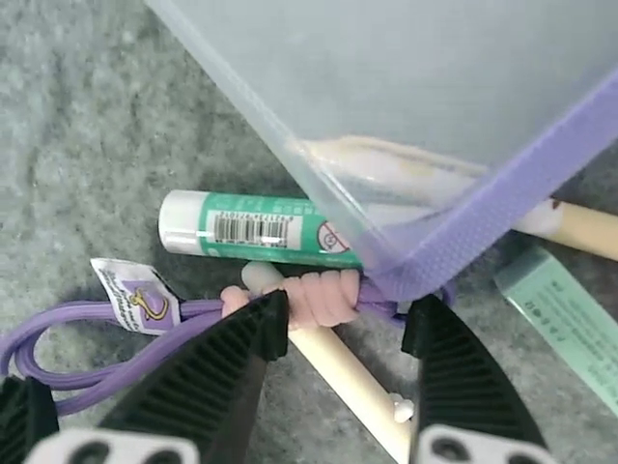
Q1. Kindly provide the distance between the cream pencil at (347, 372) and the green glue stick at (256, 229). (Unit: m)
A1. 0.053 metres

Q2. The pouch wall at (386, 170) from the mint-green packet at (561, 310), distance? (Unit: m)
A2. 0.060 metres

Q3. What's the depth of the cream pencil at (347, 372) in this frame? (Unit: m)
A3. 0.137 metres

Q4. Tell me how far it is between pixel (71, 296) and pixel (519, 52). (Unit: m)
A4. 0.171 metres

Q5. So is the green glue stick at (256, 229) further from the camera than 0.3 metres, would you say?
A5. no

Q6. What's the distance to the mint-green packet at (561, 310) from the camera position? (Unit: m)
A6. 0.114 metres

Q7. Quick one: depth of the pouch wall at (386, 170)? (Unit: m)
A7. 0.131 metres

